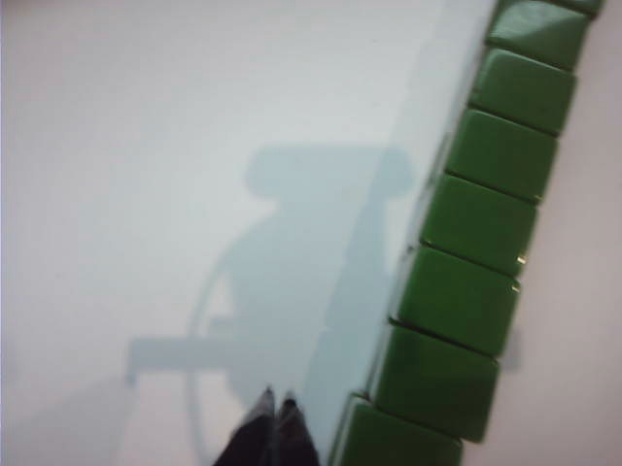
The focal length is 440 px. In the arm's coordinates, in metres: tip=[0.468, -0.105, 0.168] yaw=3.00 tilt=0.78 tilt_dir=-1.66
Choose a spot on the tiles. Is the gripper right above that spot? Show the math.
Tiles: pixel (481, 223)
Where the gripper would land: (311, 381)
Offset right in the picture ≈ 0.072 m
Offset up in the picture ≈ 0.067 m
Picture right, in the arm's axes = (cos(yaw), sin(yaw)) = (cos(3.00), sin(3.00)) = (-0.990, 0.141)
Picture up, in the arm's axes = (-sin(yaw), cos(yaw)) = (-0.141, -0.990)
Move = offset right * picture right + offset up * picture up = 0.072 * (-0.990, 0.141) + 0.067 * (-0.141, -0.990) = (-0.081, -0.056) m
Target = tip + move = (0.468, -0.105) + (-0.081, -0.056) = (0.387, -0.161) m
Length of the move = sqrt((-0.081)^2 + (-0.056)^2) = 0.098 m
Lined up (within 0.02 m)? 0.098 >= 0.02, so no
